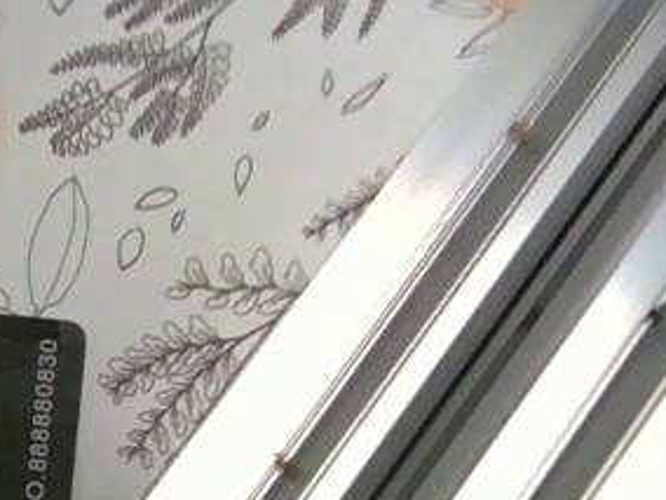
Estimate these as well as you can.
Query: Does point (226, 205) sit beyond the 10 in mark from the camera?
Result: No
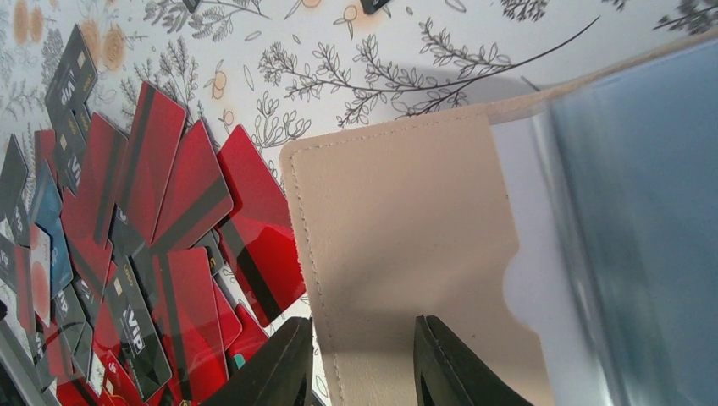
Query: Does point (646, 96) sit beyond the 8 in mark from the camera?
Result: No
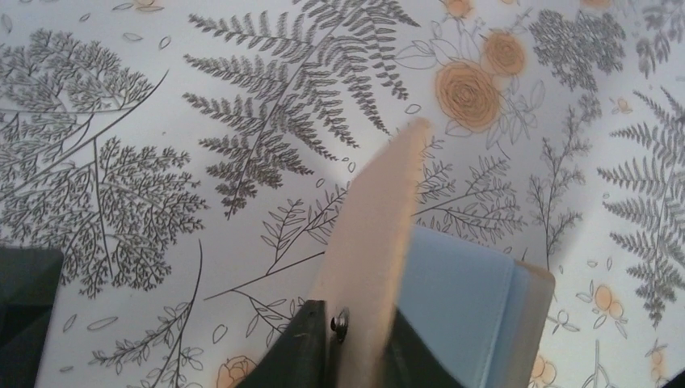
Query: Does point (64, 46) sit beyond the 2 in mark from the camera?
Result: Yes
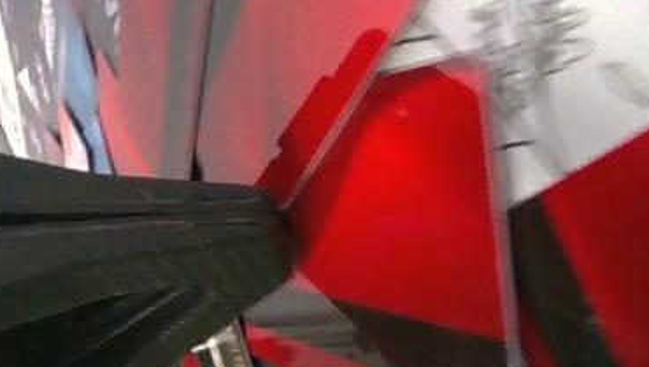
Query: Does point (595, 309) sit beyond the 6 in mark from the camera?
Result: No
